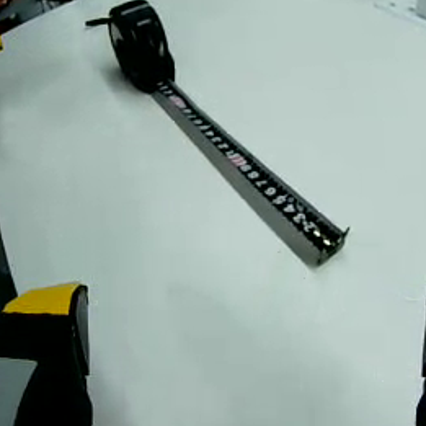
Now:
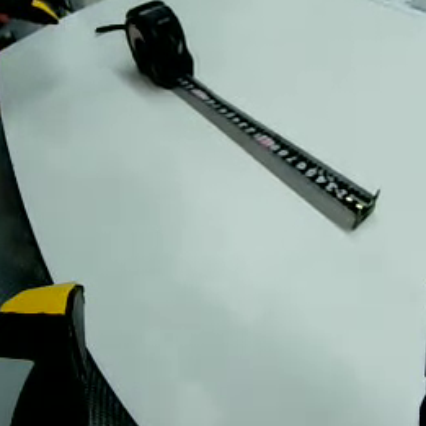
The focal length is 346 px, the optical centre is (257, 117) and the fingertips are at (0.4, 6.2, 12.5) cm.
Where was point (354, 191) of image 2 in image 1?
[323, 224]
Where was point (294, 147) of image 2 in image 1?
[266, 170]
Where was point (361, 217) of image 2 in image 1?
[326, 255]
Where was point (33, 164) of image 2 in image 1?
[11, 167]
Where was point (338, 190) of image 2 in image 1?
[306, 222]
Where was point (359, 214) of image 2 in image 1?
[325, 252]
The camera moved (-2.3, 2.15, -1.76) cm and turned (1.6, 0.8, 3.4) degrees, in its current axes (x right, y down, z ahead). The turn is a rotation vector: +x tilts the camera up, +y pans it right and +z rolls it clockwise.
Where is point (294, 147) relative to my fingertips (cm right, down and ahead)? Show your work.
Same point in image 1: (266, 170)
Lens distortion: small
Corrected for the turn = (266, 170) rotated by (-1.6, -0.8, -3.4) degrees = (265, 179)
Shift in y = 179 - 147 = 32 px
Pixels from centre = 179 - 117 = 62 px
Depth = (focal length * move down - pixels from centre * move ahead) / shift = (346 * 2.15 - 62 * (-1.76)) / 32 = (743.9 - (-109.12)) / 32 = 853.02 / 32 = 26.7 cm
Right of the camera = (x - centre x) * depth / focal length = (294 - 257) * 26.7 / 346 = 2.9 cm
Down from the camera = (y - centre y) * depth / focal length = (147 - 117) * 26.7 / 346 = 2.3 cm
Offset = (right, down, depth) - fingertips = (2.9, 2.3, 26.7) - (0.4, 6.2, 12.5) = (2.5, -3.9, 14.2) cm
Would the fingertips close on that exact spot? no
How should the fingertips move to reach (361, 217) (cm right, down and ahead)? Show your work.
Same point in image 1: (326, 255)
Lens distortion: significant, but it mostly cancels in the depth
Corrected for the turn = (326, 255) rotated by (-1.6, -0.8, -3.4) degrees = (330, 262)
Shift in y = 262 - 217 = 45 px
Pixels from centre = 262 - 117 = 145 px
Depth = (focal length * move down - pixels from centre * move ahead) / shift = (346 * 2.15 - 145 * (-1.76)) / 45 = (743.9 - (-255.2)) / 45 = 999.1 / 45 = 22.2 cm
Right of the camera: about 7.1 cm
Down from the camera: about 6.8 cm
Offset = (right, down, depth) - fingertips = (7.1, 6.8, 22.2) - (0.4, 6.2, 12.5) = (6.7, 0.6, 9.7) cm
Would the fingertips close on that exact spot? no
